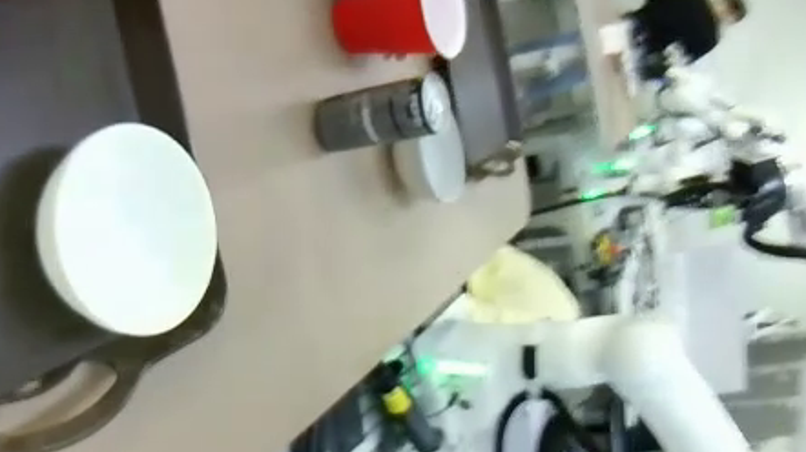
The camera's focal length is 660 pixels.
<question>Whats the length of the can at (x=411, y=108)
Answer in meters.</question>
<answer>0.121 m</answer>
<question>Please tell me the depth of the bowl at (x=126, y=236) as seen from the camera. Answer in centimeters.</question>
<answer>34.7 cm</answer>
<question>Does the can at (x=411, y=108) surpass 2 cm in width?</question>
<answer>yep</answer>
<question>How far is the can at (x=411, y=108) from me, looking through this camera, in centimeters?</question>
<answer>51.8 cm</answer>
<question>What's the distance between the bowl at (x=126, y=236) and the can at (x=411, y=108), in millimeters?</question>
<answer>265 mm</answer>
